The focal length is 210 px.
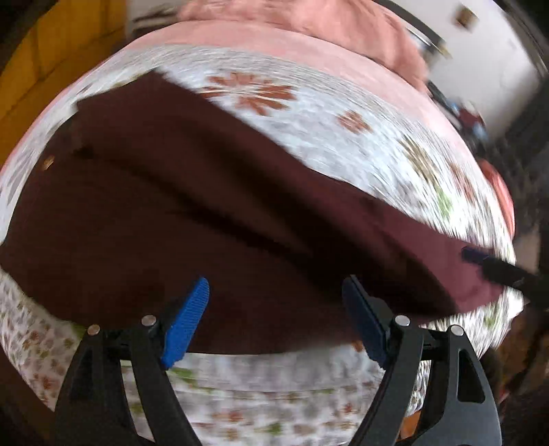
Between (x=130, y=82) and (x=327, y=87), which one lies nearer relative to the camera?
(x=130, y=82)

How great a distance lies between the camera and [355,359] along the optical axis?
0.570 ft

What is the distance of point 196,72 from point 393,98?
2.225ft

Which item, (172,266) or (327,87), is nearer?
(172,266)

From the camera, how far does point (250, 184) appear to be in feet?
0.68

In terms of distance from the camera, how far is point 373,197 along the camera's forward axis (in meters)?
0.27

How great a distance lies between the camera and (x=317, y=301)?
7.28 inches

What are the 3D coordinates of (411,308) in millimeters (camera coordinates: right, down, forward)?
(155, 93, 194)

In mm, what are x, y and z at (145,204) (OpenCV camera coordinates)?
(-129, -23, 179)

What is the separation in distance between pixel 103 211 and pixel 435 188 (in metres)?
0.58

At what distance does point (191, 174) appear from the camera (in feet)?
0.66

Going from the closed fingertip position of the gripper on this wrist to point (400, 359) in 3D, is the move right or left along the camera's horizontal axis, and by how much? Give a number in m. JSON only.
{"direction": "right", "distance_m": 0.041}

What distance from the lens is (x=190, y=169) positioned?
20.2 cm

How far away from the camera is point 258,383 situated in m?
0.14

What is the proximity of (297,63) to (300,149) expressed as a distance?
1.300ft

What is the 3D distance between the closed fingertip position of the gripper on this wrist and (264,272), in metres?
0.05

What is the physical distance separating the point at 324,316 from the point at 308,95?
40.5 centimetres

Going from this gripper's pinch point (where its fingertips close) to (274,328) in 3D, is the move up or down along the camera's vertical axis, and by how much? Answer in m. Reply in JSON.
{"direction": "down", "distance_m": 0.050}

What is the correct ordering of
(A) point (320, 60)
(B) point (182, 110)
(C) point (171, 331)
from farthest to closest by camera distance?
(A) point (320, 60) > (B) point (182, 110) > (C) point (171, 331)

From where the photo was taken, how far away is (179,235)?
0.578 feet

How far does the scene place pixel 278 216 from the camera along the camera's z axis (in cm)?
20.2

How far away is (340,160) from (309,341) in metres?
0.25

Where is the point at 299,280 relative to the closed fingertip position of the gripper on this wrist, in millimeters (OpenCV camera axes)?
(21, 14, 58)

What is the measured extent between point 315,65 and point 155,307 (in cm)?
70.4

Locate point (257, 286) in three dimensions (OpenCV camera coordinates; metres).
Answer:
(-0.016, 0.051, 0.176)

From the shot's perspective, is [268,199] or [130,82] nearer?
[268,199]

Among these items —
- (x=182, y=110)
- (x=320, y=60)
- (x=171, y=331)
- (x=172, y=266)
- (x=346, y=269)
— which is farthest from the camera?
(x=320, y=60)
